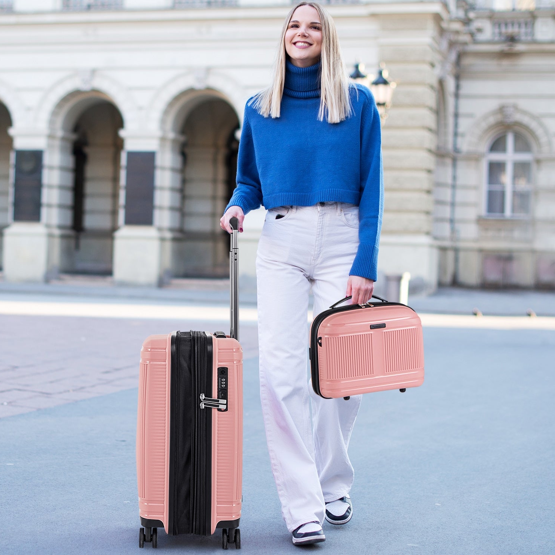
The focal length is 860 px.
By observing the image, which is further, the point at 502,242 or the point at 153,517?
the point at 502,242

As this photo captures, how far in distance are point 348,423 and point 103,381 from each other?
3784 millimetres

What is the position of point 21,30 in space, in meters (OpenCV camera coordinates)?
(-6.10, -5.90, 20.63)

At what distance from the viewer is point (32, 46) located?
20.5m

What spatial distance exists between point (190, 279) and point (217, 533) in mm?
16943

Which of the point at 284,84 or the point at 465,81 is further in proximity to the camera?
the point at 465,81

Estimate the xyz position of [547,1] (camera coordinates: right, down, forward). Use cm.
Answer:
(681, -695, 2169)

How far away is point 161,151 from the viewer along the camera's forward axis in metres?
19.9

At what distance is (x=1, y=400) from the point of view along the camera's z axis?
5838mm

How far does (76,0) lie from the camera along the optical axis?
66.9 ft

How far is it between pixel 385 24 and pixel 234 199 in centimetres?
1591

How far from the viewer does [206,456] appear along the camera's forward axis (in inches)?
122

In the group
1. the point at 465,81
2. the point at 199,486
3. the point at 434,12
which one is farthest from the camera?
the point at 465,81

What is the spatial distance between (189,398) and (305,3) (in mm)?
1597

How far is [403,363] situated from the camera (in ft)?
10.9

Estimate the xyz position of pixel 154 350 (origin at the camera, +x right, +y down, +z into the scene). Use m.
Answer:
(-0.44, 0.26, 3.07)

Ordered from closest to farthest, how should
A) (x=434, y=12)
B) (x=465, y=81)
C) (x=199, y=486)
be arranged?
(x=199, y=486)
(x=434, y=12)
(x=465, y=81)

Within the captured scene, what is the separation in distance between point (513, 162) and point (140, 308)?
39.1 feet

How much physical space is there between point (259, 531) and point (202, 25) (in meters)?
17.5

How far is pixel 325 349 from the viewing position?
320 cm

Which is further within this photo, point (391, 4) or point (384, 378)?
point (391, 4)

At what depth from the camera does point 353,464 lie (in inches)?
179

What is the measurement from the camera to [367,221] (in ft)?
10.9
